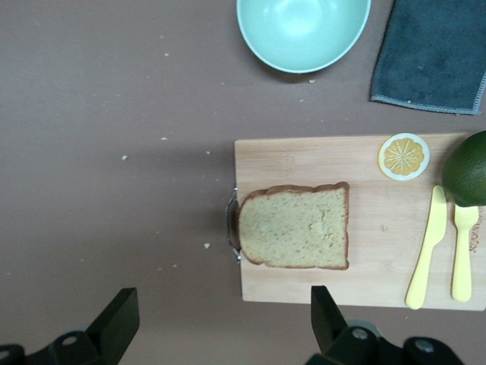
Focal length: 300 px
<question>left or right: which way does the cutting board at (389, 209) go to reach the slice?</question>
<answer>left</answer>
<question>The dark grey cloth at (430, 64) is the target. Which way does the pale green bowl at (298, 36) have to move in the image to reach it, right or left?</question>
<answer>right</answer>
<question>Up or down in the image: which way must the slice move to reach the dark grey cloth at (430, 64)?</question>
<answer>up</answer>
<question>For reaching the slice, does the pale green bowl at (298, 36) go up or down in the picture?</question>
<answer>down</answer>
<question>In the image, going from the dark grey cloth at (430, 64) to the cutting board at (389, 209), is the direction up or down?</question>
<answer>down</answer>
